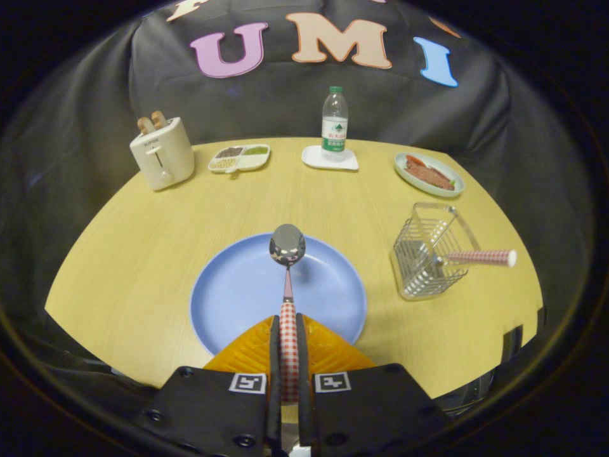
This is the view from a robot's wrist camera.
[request] How far does the camera sit from point (207, 278)? A rough figure will do. Say it as you would aloud.
[reply] Nine inches.
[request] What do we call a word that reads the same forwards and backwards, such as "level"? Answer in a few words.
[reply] A palindrome
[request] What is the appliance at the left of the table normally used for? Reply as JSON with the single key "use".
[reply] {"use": "toasting bread"}
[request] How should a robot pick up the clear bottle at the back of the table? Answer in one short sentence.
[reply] Grip it gently around the middle and keep it upright so it doesn't get crushed or tip over.
[request] Please report the distance between the lens and the blue plate at (235, 292). A rough figure will do. Say it as you would aloud.
[reply] Ten inches.
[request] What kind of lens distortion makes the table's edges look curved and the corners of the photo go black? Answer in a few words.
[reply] Wide-angle fisheye distortion
